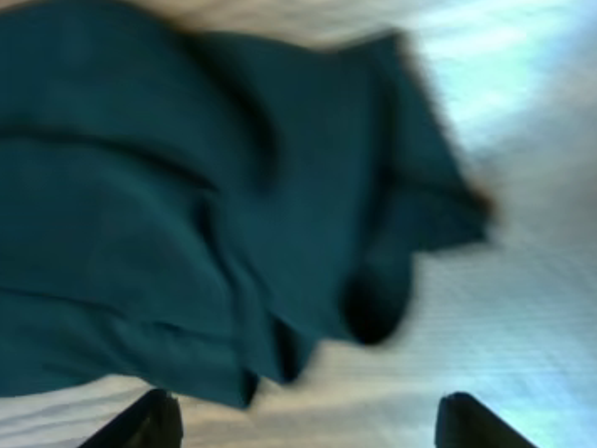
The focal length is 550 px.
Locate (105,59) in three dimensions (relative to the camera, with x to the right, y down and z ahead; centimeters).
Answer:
(-7.4, -6.3, 21.0)

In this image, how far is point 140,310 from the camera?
0.234 metres

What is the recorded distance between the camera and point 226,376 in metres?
0.233

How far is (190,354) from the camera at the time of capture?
234mm

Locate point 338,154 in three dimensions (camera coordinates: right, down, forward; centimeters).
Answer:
(1.4, -2.4, 18.5)

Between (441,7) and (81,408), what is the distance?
0.873 ft

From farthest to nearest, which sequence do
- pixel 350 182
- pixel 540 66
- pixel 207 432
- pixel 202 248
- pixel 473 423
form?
1. pixel 207 432
2. pixel 202 248
3. pixel 350 182
4. pixel 540 66
5. pixel 473 423

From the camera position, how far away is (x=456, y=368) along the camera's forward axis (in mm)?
197

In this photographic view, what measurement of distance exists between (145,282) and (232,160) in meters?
0.069

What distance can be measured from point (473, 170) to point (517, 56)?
0.037 metres

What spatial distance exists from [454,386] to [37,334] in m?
0.186

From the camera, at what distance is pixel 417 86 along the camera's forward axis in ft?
0.578

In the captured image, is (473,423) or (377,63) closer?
(473,423)

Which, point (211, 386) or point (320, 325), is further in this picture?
point (211, 386)

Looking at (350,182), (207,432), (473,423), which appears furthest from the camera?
(207,432)

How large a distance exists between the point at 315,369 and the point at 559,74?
0.141m

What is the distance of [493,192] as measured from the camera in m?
0.175

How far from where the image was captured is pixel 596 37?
0.152 meters

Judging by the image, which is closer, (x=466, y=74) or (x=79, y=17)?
(x=466, y=74)

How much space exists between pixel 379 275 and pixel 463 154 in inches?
2.02

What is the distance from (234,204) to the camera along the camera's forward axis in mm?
202

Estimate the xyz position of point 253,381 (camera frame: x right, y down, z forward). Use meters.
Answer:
(-0.019, 0.068, 0.235)

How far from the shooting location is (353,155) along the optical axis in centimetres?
18.2
